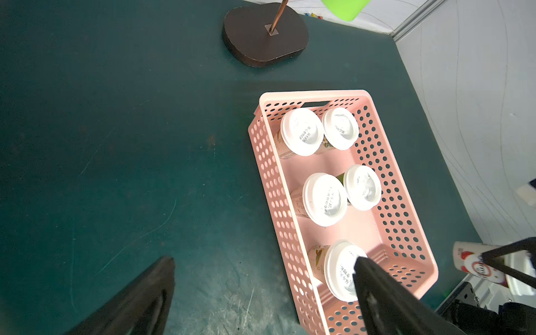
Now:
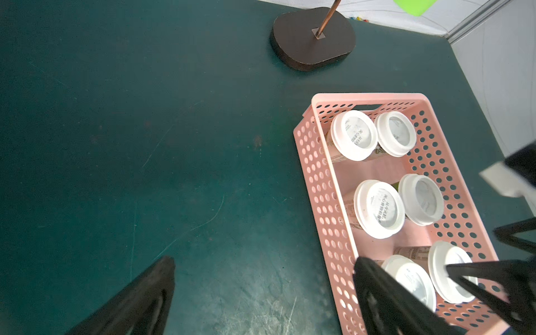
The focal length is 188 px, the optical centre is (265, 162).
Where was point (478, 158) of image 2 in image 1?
[416, 146]
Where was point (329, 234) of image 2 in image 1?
[282, 226]
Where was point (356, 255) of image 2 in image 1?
[302, 244]
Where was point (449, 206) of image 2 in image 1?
[388, 190]
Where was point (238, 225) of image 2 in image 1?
[192, 227]
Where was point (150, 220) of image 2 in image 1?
[91, 231]
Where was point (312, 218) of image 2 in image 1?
[268, 212]
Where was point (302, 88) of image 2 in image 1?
[257, 85]
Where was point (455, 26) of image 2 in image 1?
[399, 25]
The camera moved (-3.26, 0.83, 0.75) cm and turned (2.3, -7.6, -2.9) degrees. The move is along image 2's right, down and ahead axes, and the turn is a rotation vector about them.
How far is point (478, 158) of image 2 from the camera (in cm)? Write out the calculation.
Same point in image 1: (416, 146)
Lens distortion: small
With the camera's turn undone = (416, 146) rotated by (-2.3, 7.6, 2.9) degrees = (462, 161)
Parallax in x = 462 − 478 = -16 px
Pixels from centre = 462 − 265 = 197 px
Depth = (focal length × move right − pixels from centre × move ahead) ÷ parallax = (188 × (-3.26) − 197 × 0.75) ÷ (-16) = (-612.88 − 147.75) ÷ (-16) = -760.63 ÷ (-16) = 47.5 cm
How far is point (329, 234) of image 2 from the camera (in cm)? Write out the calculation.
Same point in image 1: (282, 226)
Lens distortion: small
With the camera's turn undone = (282, 226) rotated by (-2.3, 7.6, 2.9) degrees = (304, 237)
Parallax in x = 304 − 329 = -25 px
Pixels from centre = 304 − 265 = 39 px
Depth = (focal length × move right − pixels from centre × move ahead) ÷ parallax = (188 × (-3.26) − 39 × 0.75) ÷ (-25) = (-612.88 − 29.25) ÷ (-25) = -642.13 ÷ (-25) = 25.7 cm
